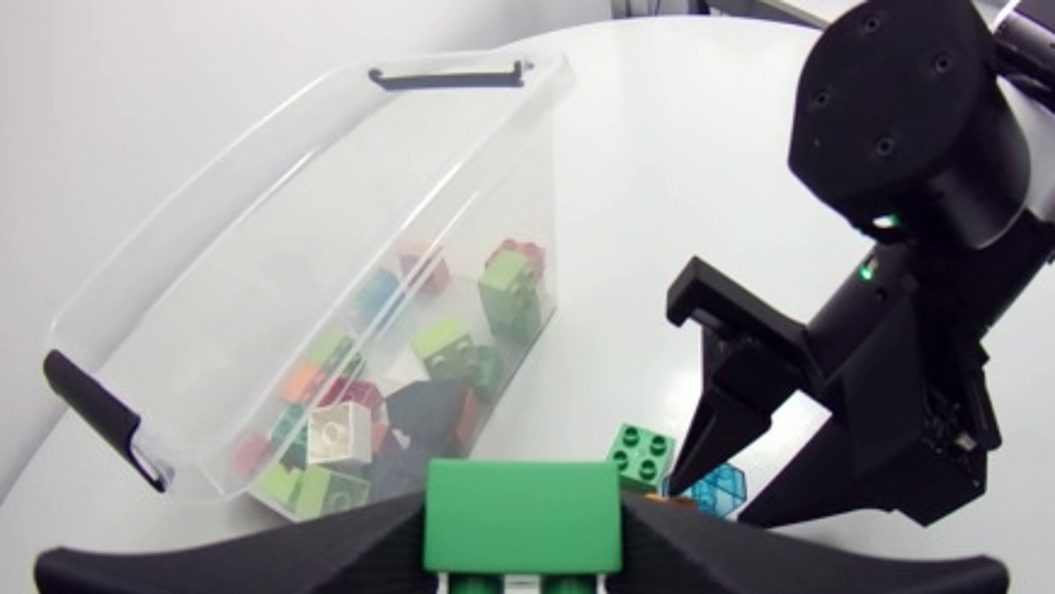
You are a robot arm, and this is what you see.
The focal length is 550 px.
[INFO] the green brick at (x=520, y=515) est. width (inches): 0.7
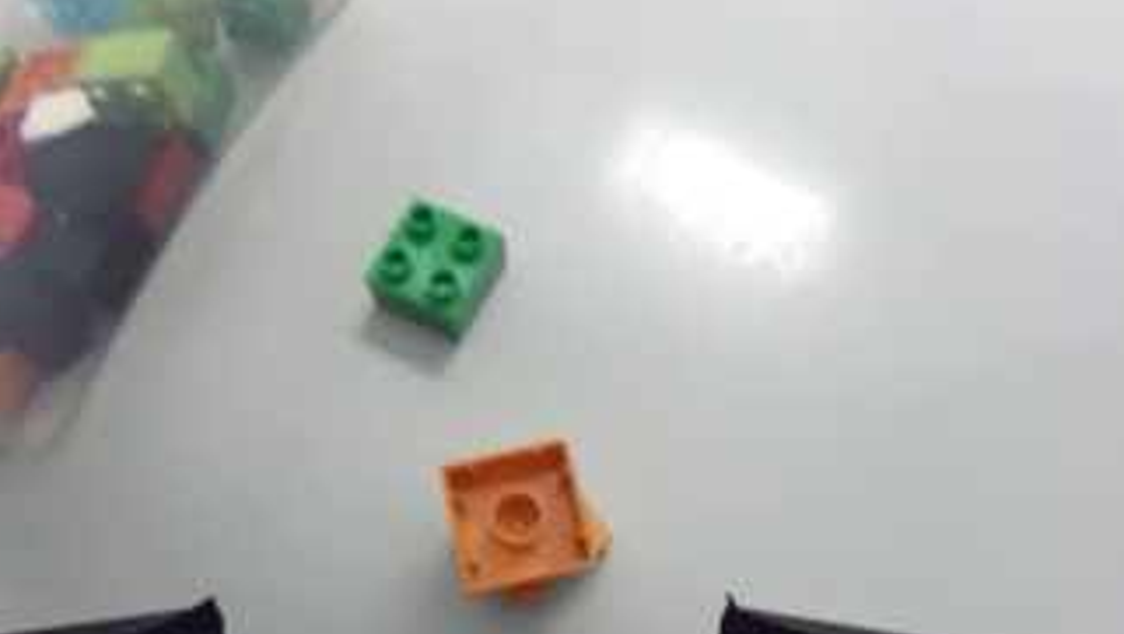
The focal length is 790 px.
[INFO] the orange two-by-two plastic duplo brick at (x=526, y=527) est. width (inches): 1.3
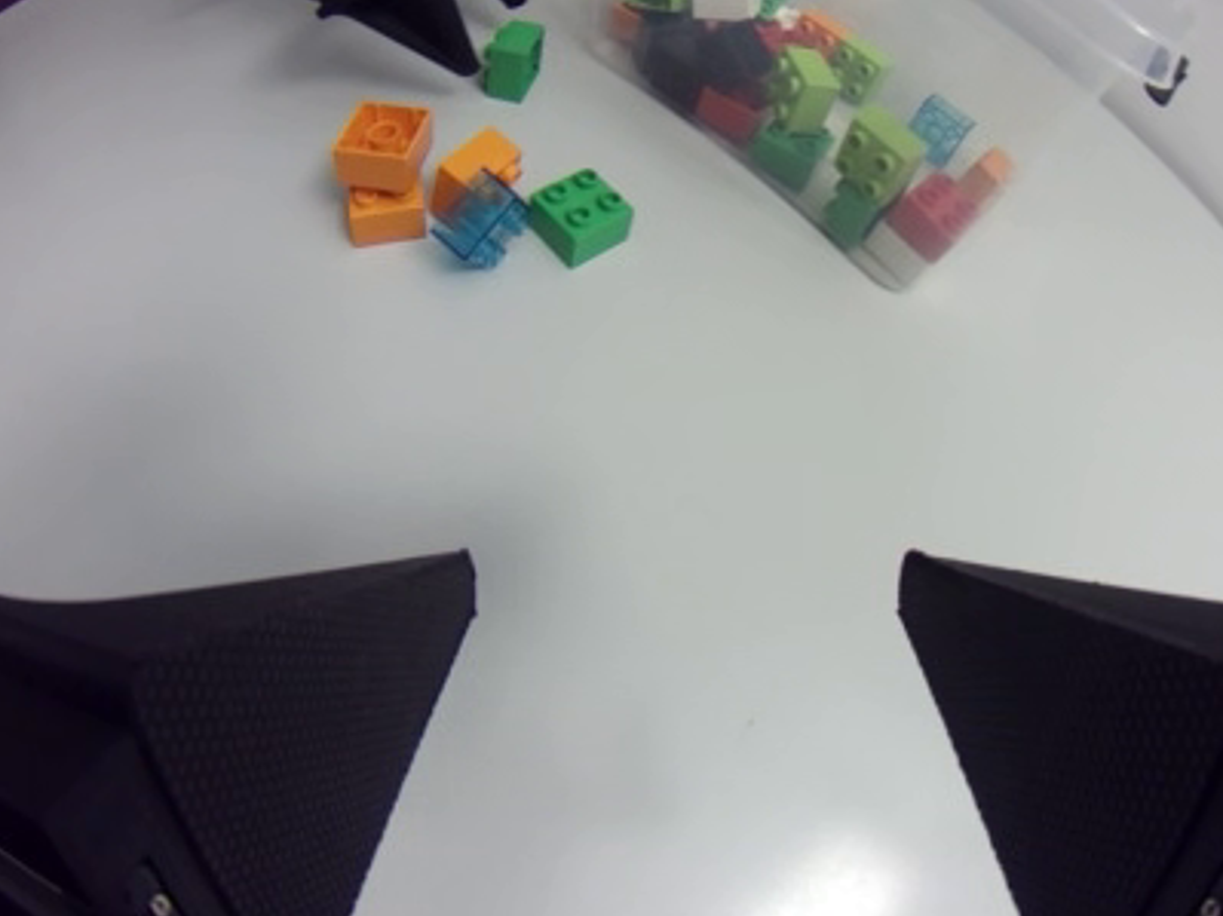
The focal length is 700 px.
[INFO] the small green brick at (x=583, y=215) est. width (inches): 1.4
